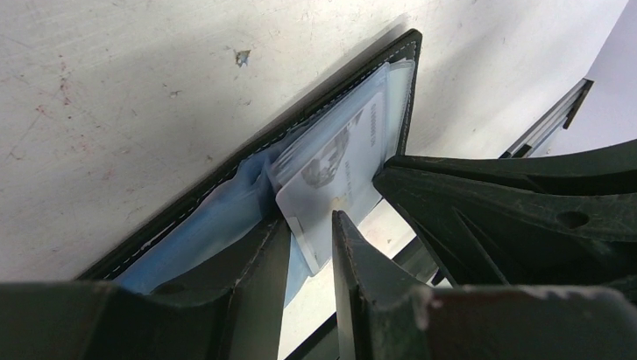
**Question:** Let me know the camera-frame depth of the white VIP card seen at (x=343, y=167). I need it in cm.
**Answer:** From the viewpoint of this photo, the white VIP card seen at (x=343, y=167) is 15.7 cm away.

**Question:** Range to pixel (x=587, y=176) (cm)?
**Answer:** Pixel (x=587, y=176) has a depth from the camera of 14.4 cm.

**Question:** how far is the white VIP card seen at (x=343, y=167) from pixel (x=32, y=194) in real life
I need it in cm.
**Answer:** The 3D distance between pixel (x=32, y=194) and the white VIP card seen at (x=343, y=167) comes to 10.5 cm.

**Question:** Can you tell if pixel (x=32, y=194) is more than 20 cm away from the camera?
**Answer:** No.

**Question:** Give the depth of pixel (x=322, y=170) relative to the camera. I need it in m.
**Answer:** Measured from the camera, pixel (x=322, y=170) is 0.146 m away.

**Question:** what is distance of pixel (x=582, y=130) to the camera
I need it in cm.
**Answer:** The estimated depth of pixel (x=582, y=130) from the camera is 63.3 cm.

